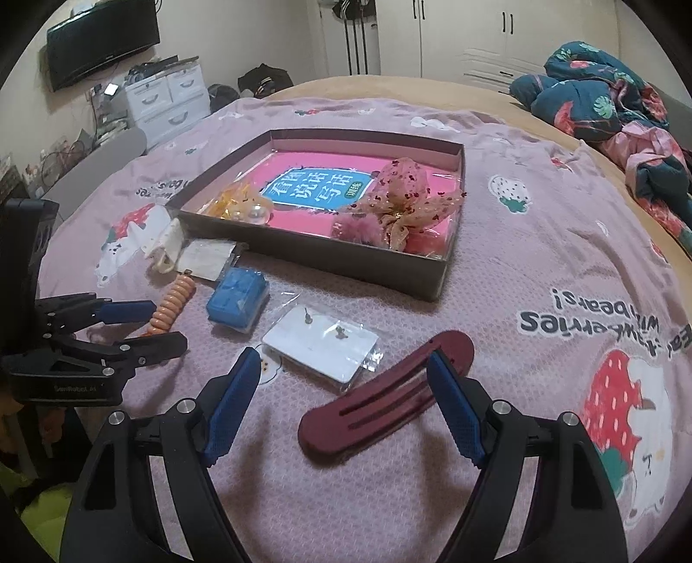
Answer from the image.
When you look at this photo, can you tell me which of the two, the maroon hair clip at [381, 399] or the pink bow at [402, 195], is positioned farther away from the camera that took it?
pink bow

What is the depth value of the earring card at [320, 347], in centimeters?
15.2

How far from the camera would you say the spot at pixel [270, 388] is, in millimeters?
145

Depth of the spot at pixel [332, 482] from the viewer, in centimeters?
10.5

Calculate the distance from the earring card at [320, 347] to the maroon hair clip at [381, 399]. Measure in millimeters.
46

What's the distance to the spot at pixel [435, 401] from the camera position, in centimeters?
13.0

